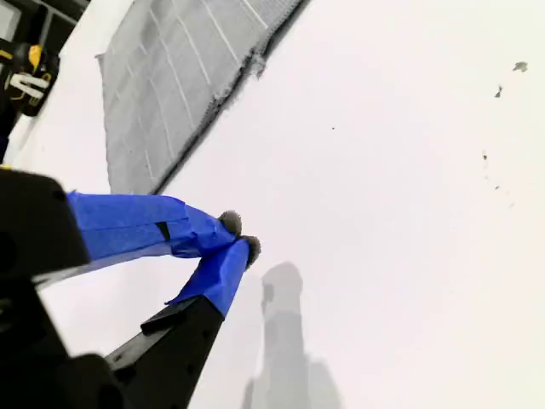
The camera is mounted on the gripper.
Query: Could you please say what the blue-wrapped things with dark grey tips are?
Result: The gripper's fingers
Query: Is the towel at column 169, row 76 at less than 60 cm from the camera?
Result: yep
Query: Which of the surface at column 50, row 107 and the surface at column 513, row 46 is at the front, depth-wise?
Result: the surface at column 513, row 46
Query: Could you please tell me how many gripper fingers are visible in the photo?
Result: Two
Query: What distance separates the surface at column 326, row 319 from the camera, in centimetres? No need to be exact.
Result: about 13 cm
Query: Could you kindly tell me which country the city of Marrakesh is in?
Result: Morocco
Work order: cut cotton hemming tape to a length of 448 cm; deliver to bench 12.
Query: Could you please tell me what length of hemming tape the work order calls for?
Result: The work order calls for 448 cm of cotton hemming tape.
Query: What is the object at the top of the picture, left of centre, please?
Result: A piece of grey cloth
